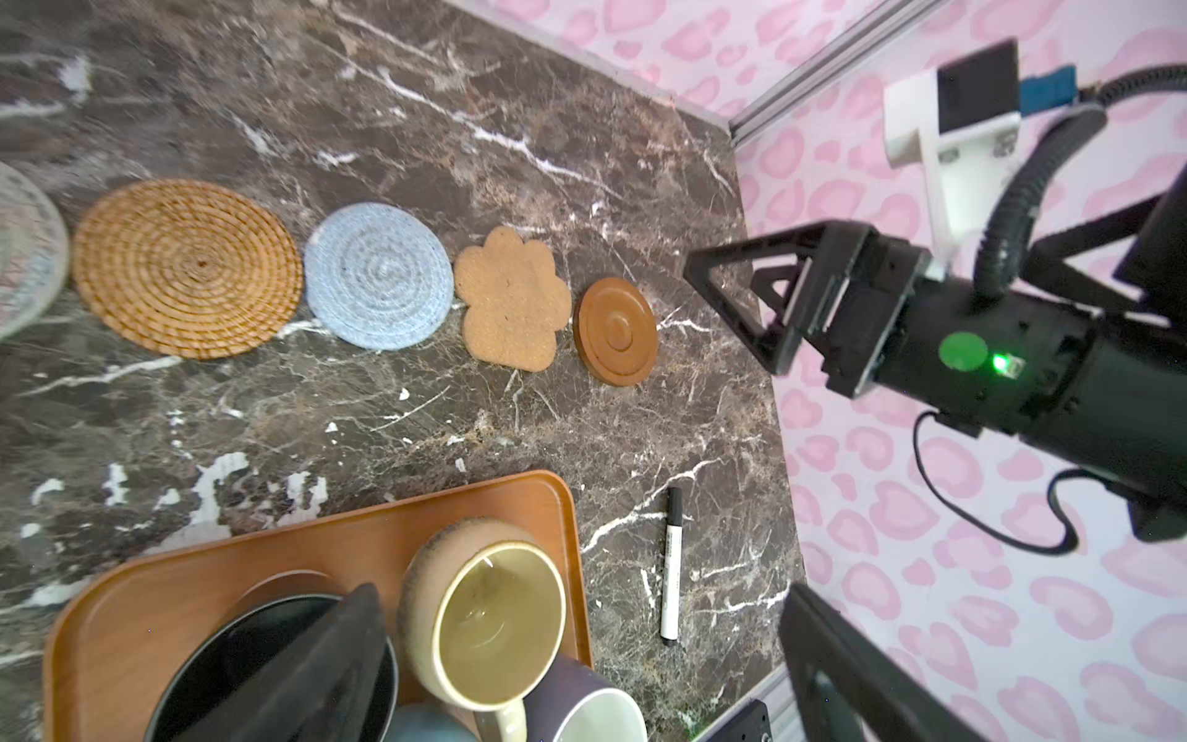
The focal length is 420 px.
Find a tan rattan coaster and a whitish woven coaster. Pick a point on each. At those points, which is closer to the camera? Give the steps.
Tan rattan coaster: pixel (187, 261), depth ≈ 25.6 cm
Whitish woven coaster: pixel (377, 261), depth ≈ 31.8 cm
Compare the depths: 25.6 < 31.8
Closer: tan rattan coaster
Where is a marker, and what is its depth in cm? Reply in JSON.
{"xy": [669, 619], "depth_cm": 41.8}
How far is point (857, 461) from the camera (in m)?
0.597
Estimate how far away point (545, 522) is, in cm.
36.5
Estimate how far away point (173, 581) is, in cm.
23.2
